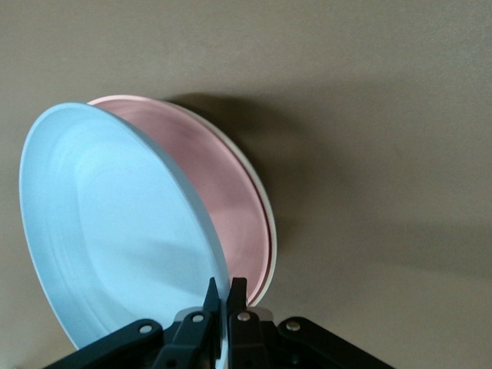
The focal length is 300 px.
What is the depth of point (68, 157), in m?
0.180
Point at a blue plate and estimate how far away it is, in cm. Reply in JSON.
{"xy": [114, 231], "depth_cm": 19.6}
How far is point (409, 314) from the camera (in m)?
0.208
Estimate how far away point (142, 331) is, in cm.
10.7
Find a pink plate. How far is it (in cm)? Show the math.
Pixel: (224, 207)
Edge pixels: (141, 97), (274, 264)
Apparent size = √((274 - 141)² + (264 - 97)²) = 213 px
True size ≈ 14.1 cm
Distance from the camera = focal length × true size / apparent size = 300 × 14.1 / 213 = 19.9 cm
